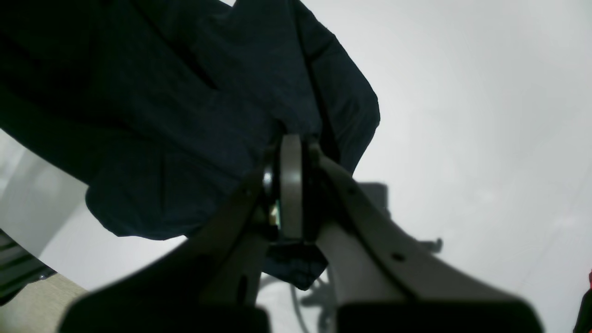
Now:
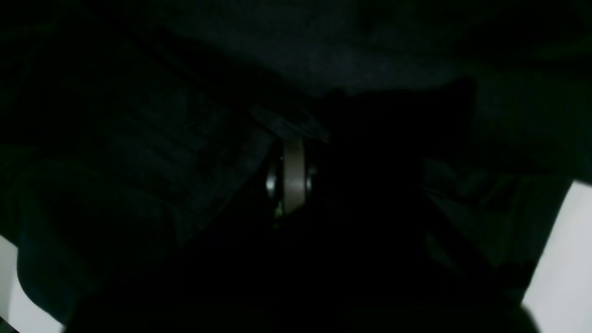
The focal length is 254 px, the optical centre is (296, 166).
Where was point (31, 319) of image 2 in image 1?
[65, 249]
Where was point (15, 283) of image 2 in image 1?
[64, 222]
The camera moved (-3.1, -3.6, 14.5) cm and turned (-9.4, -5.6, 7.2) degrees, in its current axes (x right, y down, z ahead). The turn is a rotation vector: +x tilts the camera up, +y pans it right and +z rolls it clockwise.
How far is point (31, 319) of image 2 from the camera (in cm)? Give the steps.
Match in image 1: (65, 249)
Lens distortion: too large to triangulate
Depth by eye ≈ 18.0 cm
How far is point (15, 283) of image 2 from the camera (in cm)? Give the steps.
Match in image 1: (64, 222)
Lens distortion: too large to triangulate
Depth by eye ≈ 17.2 cm
